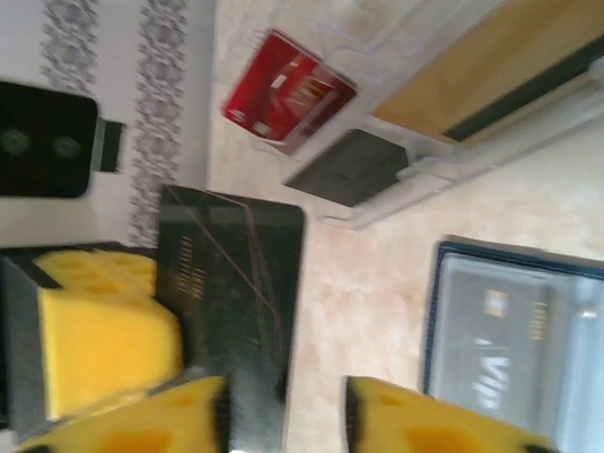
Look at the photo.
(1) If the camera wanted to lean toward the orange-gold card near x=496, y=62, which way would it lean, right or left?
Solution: right
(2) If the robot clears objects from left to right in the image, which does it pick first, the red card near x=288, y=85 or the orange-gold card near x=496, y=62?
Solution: the red card
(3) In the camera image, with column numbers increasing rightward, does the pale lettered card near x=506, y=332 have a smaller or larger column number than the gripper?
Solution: larger
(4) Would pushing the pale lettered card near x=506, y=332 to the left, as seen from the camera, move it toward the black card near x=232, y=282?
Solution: yes
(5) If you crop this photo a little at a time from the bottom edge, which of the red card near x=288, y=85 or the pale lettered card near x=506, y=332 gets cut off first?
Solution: the pale lettered card
